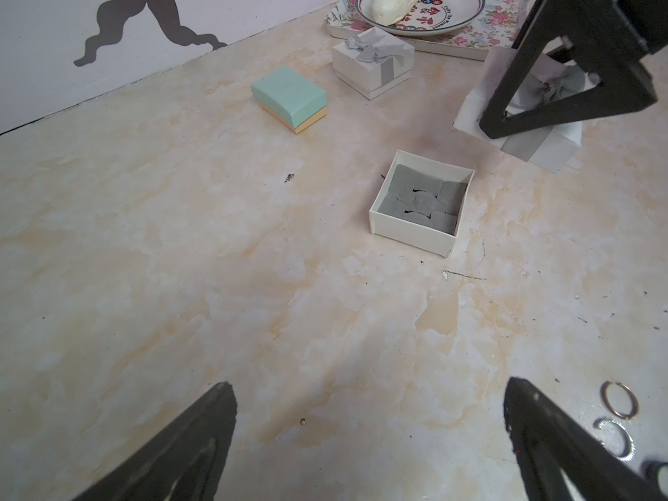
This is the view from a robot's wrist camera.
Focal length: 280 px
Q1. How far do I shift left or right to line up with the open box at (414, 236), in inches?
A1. 1.6 to the right

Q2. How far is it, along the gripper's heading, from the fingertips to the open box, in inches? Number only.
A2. 6.0

